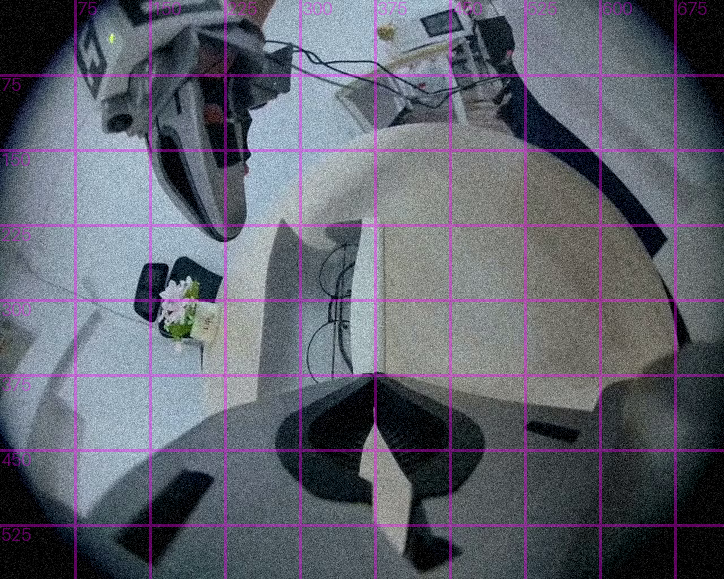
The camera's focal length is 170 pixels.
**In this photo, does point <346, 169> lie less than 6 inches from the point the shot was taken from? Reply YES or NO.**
NO

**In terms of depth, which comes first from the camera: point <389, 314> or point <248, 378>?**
point <389, 314>

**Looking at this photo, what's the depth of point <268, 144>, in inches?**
~33.9 inches

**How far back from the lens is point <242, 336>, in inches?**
~11.0 inches

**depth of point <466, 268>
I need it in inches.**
~4.3 inches

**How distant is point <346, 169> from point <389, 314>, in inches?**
~9.9 inches

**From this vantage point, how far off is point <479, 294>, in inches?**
~3.9 inches

